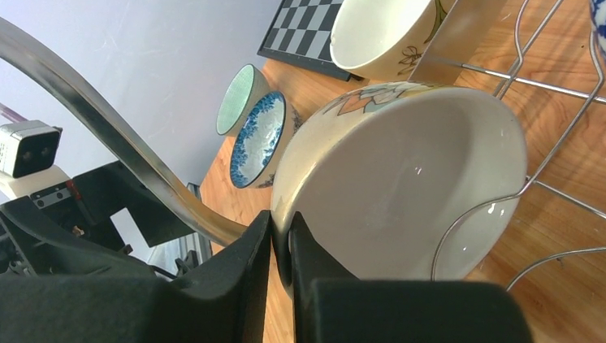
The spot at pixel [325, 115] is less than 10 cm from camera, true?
No

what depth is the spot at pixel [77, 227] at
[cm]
Around 31.5 cm

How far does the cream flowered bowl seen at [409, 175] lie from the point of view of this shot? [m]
Around 0.175 m

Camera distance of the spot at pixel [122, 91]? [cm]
Around 61.3 cm

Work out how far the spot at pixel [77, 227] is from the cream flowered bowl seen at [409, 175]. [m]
Around 0.300 m

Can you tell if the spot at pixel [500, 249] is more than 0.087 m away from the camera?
Yes

